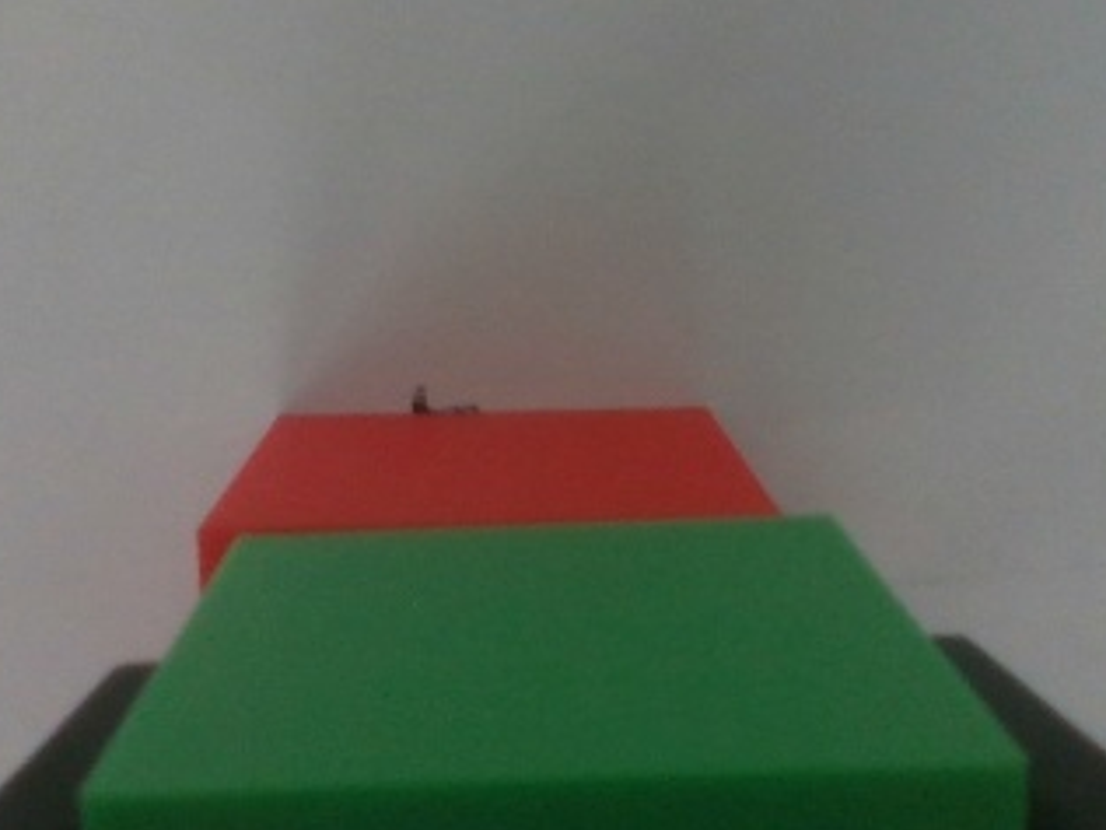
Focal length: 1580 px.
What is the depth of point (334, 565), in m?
0.125
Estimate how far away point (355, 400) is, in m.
0.180
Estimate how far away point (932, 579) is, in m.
0.184
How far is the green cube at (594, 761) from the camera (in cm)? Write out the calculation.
Real size ≈ 5.4 cm
Edge pixels: (99, 761), (1023, 761)
Apparent size = 1023 - 99 = 924 px
Depth = focal length · real size / apparent size = 1580 · 5.4 / 924 = 9.2 cm
